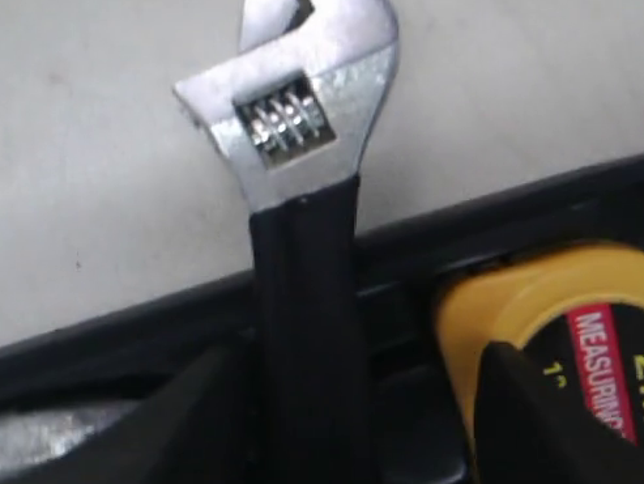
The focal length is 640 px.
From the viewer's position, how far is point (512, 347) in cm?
11.4

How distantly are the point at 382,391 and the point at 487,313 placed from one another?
3.0 cm

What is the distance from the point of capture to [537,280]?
0.128 metres

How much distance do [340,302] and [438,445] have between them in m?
0.046

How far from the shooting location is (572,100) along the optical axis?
156 millimetres

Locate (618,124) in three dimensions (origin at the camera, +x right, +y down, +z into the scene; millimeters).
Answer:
(73, -29, 157)

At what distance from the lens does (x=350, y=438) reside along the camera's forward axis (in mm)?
117

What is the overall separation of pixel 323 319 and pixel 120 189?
6.4 cm

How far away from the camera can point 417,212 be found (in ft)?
0.512

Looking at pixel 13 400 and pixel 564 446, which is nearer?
pixel 564 446

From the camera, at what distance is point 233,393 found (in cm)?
10.4

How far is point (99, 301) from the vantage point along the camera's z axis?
5.99 inches

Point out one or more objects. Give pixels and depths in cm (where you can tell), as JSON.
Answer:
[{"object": "yellow tape measure", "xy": [585, 343], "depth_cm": 12.9}, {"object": "adjustable wrench", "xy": [303, 67]}]

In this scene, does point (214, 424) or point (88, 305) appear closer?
point (214, 424)

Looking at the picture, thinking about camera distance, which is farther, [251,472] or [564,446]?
[251,472]

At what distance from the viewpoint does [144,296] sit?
153 millimetres

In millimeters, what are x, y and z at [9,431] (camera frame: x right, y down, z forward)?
(-60, 36, 129)

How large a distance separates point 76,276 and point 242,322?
0.152 feet
